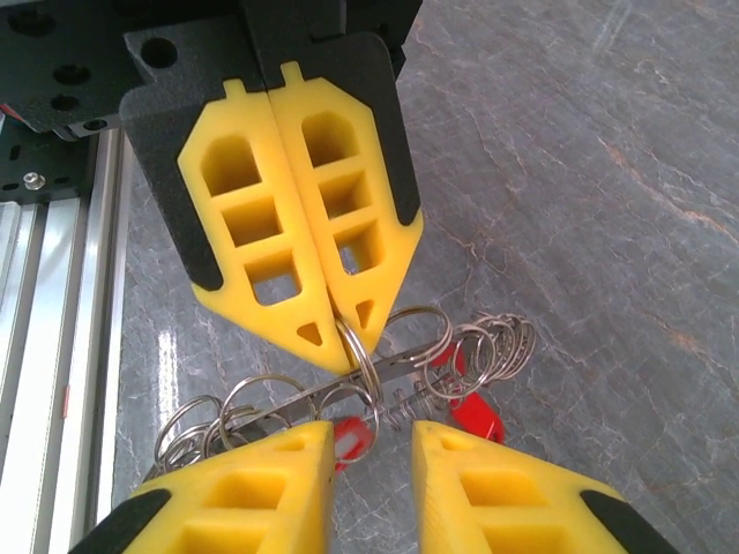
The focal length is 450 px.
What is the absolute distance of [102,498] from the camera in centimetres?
24.2

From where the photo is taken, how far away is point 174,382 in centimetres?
27.2

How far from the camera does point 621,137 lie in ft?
1.274

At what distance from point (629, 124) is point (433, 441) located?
1.368 ft

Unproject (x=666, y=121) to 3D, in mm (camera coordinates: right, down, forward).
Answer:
(262, -136, 400)

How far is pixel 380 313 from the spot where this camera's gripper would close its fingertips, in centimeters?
2.8

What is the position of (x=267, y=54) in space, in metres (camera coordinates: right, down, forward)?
(-0.021, -0.042, 0.087)

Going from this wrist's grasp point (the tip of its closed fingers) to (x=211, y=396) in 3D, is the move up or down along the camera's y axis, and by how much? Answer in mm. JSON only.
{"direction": "down", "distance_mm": 38}

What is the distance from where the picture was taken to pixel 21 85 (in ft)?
0.292

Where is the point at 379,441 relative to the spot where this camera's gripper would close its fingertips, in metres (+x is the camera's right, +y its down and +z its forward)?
(0.003, 0.061, 0.165)

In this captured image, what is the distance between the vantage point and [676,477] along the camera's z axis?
10.01 inches

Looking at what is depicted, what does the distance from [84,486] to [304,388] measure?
5.08 inches

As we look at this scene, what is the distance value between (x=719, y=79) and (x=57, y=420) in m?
0.612

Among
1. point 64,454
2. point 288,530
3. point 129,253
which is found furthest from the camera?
point 129,253

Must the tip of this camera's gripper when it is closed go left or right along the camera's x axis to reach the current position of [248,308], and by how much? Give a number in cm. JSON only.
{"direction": "left", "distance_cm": 2.6}

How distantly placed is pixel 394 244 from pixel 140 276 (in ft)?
0.860

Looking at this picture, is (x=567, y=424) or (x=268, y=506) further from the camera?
(x=567, y=424)

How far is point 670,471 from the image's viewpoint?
0.256 metres

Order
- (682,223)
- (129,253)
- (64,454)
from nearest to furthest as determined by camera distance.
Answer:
(64,454)
(129,253)
(682,223)

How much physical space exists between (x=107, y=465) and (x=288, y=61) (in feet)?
0.841

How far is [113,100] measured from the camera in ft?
0.336

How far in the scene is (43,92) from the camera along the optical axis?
0.093 metres

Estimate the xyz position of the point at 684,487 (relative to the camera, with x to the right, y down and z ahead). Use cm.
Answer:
(17.5, 12.1, 25.2)

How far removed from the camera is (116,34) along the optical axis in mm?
85

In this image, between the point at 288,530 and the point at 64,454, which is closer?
the point at 288,530

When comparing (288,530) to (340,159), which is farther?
(340,159)

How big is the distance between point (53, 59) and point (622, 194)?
0.375 m
